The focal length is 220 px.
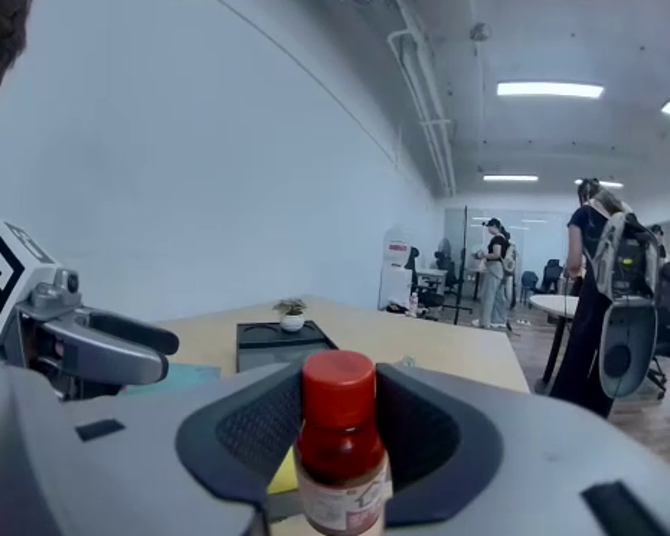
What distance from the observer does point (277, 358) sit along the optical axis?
413 mm

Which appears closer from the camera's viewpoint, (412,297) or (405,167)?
(412,297)

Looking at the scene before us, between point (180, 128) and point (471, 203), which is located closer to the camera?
point (180, 128)

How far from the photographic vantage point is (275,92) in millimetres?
954

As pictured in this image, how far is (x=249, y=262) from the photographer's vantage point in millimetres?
988

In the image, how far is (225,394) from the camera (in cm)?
6.8

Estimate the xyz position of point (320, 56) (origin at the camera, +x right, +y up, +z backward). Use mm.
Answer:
(-112, 1534, -1184)

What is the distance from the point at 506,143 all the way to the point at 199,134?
5566 mm

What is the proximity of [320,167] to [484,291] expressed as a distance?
3.590 m

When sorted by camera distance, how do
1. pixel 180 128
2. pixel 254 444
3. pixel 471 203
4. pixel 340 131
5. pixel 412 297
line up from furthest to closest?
pixel 471 203 → pixel 412 297 → pixel 340 131 → pixel 180 128 → pixel 254 444

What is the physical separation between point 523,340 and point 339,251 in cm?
310.7

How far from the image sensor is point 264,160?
3.216 feet

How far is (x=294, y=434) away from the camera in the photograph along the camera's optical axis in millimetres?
91

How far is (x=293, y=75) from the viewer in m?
1.027

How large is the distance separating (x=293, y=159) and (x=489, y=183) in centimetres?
562.1

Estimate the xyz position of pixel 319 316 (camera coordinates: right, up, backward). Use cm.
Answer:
(-6.6, -20.1, -89.5)

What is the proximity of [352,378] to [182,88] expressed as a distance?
1.061 meters

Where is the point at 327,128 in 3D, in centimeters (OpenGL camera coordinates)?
(-5.4, 99.4, -138.3)

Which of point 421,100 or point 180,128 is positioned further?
point 421,100

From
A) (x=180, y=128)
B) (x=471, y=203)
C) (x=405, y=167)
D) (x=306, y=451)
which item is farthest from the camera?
(x=471, y=203)

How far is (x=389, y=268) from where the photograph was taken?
2.495m

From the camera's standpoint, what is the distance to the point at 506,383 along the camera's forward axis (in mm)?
413

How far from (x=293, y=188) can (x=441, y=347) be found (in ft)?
3.494
